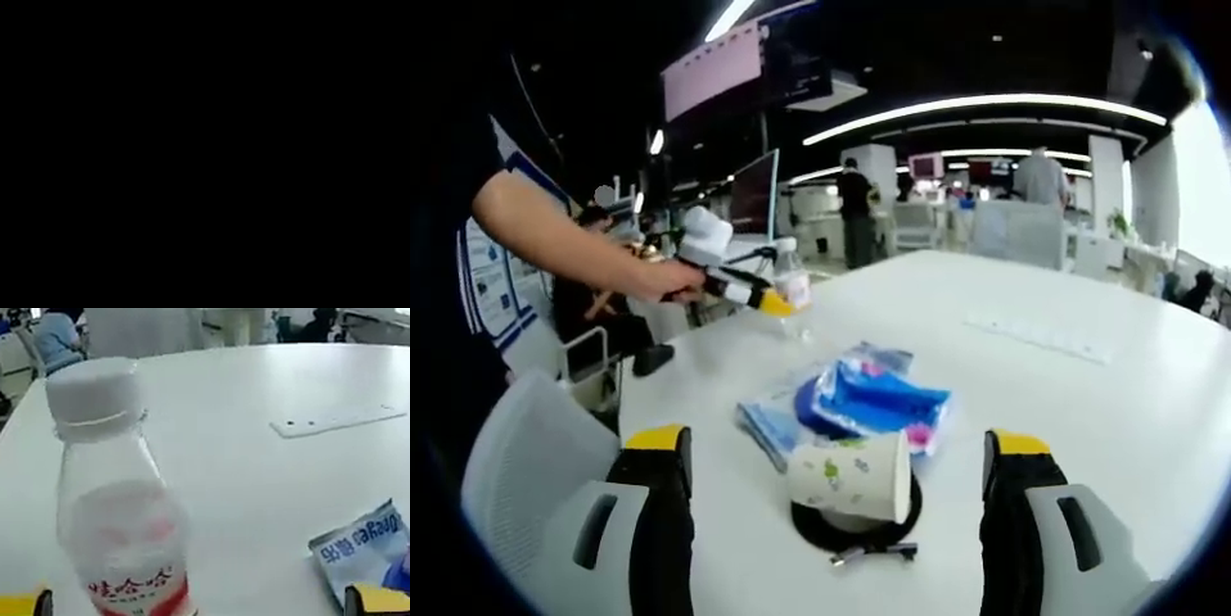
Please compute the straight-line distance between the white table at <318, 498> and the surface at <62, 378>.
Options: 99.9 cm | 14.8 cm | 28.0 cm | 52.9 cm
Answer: 28.0 cm
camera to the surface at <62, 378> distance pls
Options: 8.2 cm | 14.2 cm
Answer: 8.2 cm
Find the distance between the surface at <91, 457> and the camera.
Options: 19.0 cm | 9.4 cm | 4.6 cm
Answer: 9.4 cm
